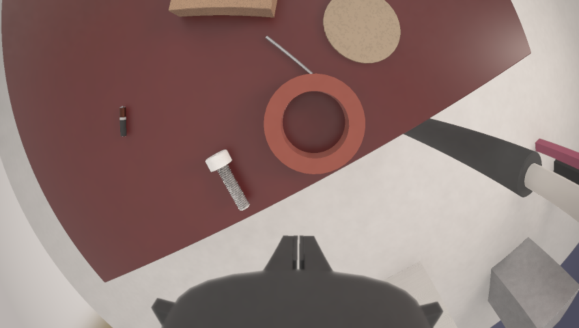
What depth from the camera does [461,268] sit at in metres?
1.463

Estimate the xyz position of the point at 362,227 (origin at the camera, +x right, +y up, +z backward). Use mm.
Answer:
(465, -400, -1356)

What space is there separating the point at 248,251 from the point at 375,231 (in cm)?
85.9

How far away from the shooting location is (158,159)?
295mm

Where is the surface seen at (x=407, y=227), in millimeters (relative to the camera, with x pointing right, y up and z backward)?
(794, -423, -1345)

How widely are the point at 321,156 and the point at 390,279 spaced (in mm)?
1657

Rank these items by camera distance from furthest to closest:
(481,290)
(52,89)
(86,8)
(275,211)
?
1. (481,290)
2. (275,211)
3. (52,89)
4. (86,8)

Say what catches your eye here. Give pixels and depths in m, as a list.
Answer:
- battery [123,121]: 0.271 m
- coaster [362,29]: 0.228 m
- bolt [227,177]: 0.273 m

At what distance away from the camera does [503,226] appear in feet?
4.351

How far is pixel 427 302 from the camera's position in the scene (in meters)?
1.094

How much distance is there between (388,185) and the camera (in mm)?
1263

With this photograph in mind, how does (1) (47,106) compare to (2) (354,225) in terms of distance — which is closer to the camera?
(1) (47,106)

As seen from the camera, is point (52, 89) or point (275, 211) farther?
point (275, 211)

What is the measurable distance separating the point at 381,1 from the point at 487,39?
0.185m

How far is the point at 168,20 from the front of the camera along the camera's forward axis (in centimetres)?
23.5

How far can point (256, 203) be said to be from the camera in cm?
30.6

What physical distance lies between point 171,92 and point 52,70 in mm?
338

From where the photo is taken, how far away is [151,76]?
10.19 inches
